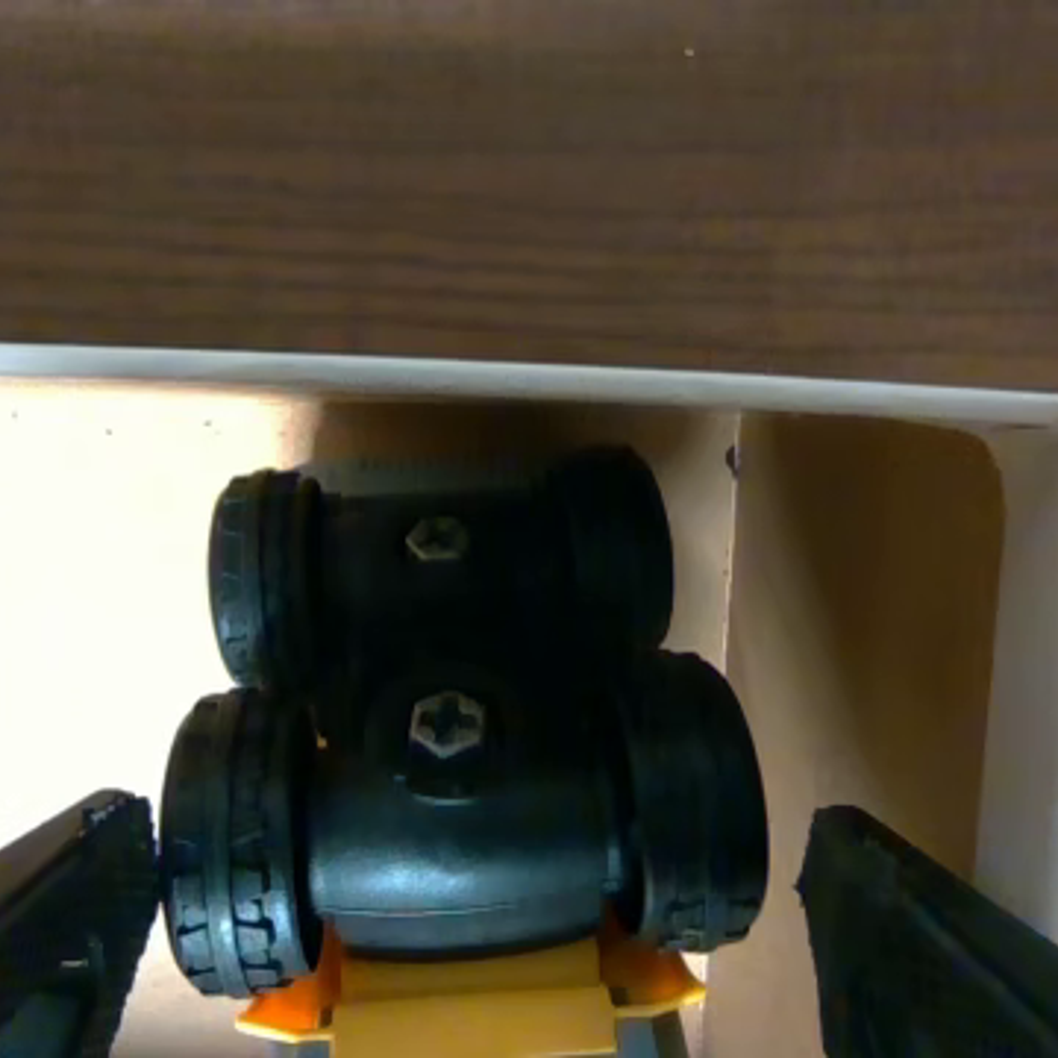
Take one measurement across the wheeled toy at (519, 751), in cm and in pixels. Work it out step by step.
True span ≈ 6.1 cm
Opposite edges: (168, 776), (749, 736)
Apparent span = √((749 − 168)² + (776 − 736)²) = 582 px
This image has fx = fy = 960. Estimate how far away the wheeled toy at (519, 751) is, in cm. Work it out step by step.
Depth = focal length × true span / apparent span = 960 × 6.1 / 582 = 10.1 cm
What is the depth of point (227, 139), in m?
0.17
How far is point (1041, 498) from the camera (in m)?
0.08
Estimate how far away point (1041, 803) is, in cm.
7.9
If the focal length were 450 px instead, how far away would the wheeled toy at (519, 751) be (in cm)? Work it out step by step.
Depth = focal length × true span / apparent span = 450 × 6.1 / 582 = 4.7 cm
